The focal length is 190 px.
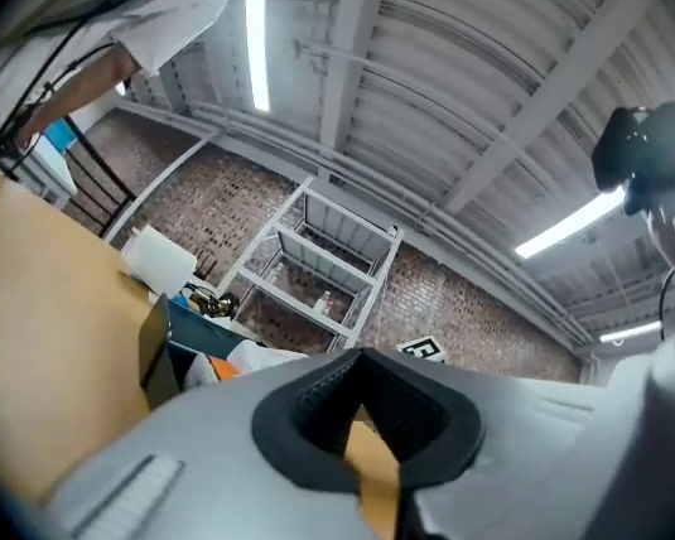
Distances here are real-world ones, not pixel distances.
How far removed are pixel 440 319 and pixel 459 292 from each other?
0.513 metres

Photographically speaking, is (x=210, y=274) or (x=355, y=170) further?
(x=355, y=170)

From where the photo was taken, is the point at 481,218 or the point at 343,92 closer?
the point at 343,92

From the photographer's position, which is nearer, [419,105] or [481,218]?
[419,105]

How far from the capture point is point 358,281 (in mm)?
1616

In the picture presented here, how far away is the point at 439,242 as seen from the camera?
2.398 m

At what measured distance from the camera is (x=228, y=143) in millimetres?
2433

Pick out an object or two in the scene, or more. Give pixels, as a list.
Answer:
- white paper roll (158,264)

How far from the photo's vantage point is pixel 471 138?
1367 mm

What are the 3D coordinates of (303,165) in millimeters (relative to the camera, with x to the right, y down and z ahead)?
(-501, -1456, 2456)

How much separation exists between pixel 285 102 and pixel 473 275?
11.493ft

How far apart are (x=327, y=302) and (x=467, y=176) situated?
1.887 m

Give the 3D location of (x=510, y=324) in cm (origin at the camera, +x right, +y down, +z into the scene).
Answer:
(261.2, 89.6, 221.2)

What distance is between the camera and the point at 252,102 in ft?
6.957

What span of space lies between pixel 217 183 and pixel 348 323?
2.395m

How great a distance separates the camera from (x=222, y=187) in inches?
85.63

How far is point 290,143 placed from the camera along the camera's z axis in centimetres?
211.4

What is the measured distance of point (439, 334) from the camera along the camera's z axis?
6.632ft
